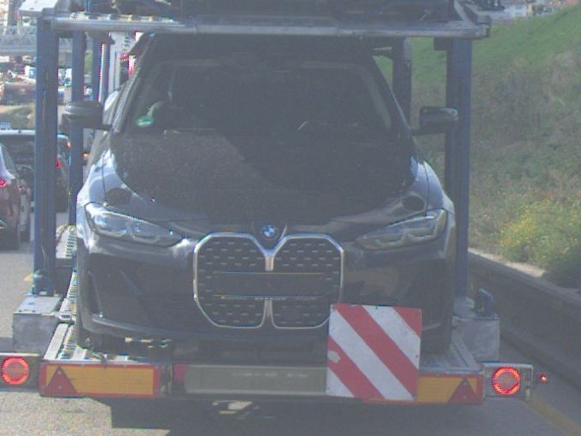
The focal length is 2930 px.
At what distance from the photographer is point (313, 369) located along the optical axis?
14.9 meters

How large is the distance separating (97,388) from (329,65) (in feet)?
8.79

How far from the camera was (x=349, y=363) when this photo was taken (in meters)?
15.0

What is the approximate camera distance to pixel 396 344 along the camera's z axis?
13.2 m

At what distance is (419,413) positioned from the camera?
13.6 metres

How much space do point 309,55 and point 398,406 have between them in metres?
2.67

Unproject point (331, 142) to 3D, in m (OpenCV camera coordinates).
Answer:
(0.21, -0.37, 14.43)

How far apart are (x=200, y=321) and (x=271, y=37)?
156cm

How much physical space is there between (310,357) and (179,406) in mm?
1789

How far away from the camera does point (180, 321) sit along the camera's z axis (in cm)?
1349

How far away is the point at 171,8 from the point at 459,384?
253 cm

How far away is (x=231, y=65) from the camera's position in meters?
15.3

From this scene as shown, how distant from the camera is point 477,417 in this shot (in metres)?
13.3

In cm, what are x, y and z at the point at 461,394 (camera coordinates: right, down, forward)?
(79, 81, 1353)

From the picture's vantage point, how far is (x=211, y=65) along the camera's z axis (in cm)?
1534

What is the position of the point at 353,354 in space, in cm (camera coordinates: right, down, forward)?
(32, 69, 1502)

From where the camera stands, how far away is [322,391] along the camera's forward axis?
44.5 ft
